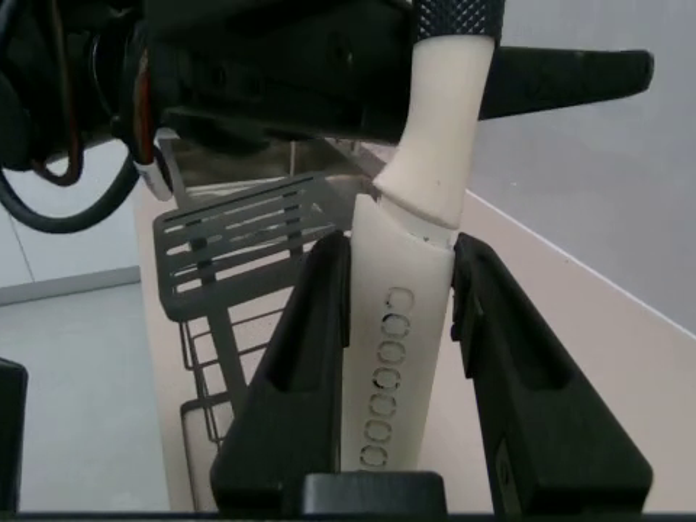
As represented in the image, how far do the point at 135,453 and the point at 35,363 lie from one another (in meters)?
0.542

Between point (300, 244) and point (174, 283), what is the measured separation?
74mm

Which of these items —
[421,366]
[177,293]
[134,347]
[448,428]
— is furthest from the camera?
[134,347]

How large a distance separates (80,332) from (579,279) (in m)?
1.596

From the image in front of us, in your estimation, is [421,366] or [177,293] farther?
[177,293]

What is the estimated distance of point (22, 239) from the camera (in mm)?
1579

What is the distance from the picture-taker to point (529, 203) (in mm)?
763

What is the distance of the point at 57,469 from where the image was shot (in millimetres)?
1207

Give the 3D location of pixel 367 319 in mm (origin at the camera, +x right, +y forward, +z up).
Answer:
(5, 112, -14)

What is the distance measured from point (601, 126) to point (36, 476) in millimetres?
1433

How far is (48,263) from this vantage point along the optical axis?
1657 mm

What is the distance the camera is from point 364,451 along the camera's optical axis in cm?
12.6

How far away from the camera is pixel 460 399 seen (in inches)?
17.30

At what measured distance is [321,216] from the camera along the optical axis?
0.991 feet

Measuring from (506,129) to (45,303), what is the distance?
170.9 centimetres

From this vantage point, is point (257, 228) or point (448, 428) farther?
point (448, 428)

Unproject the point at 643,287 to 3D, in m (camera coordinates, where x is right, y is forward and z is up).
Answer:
(0.396, 0.616, -0.036)

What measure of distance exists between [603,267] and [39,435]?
4.669ft

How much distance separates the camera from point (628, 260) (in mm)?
617

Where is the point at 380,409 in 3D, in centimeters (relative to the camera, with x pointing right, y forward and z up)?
(0.8, 12.0, -3.8)

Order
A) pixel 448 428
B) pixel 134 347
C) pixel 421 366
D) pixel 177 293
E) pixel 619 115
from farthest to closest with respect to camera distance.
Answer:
pixel 134 347
pixel 619 115
pixel 448 428
pixel 177 293
pixel 421 366

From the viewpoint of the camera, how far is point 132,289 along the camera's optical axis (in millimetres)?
1795

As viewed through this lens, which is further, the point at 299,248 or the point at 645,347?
the point at 645,347
